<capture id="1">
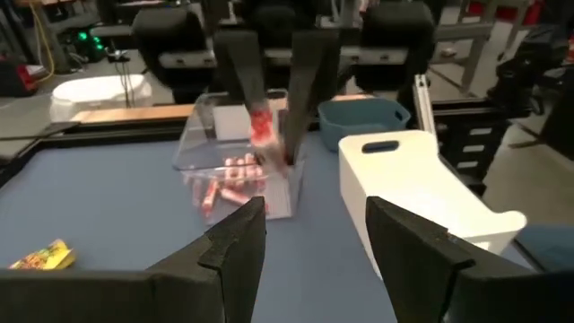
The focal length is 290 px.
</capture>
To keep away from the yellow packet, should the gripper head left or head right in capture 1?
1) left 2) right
2

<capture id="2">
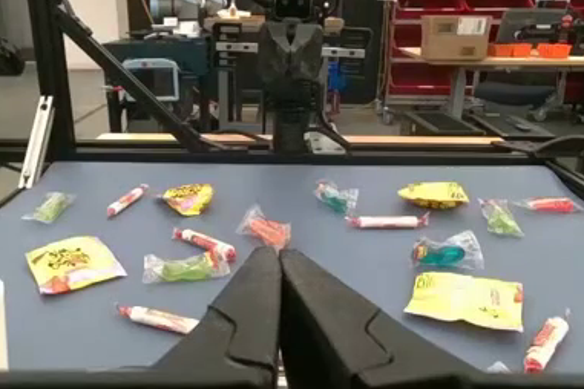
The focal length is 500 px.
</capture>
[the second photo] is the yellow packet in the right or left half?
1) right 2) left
1

